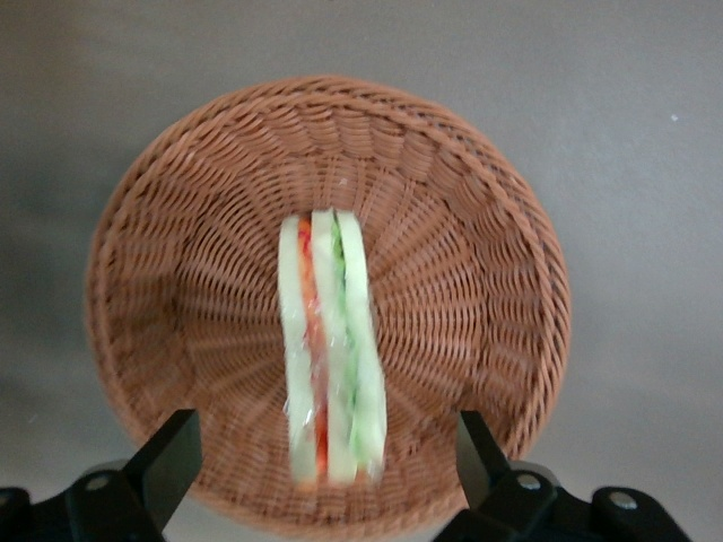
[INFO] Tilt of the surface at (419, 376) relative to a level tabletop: 3 deg
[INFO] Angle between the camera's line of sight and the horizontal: 78 deg
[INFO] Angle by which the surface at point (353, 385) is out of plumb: 58 deg
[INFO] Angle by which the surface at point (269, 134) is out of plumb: 29 deg
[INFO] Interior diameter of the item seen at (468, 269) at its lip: 10.7 inches
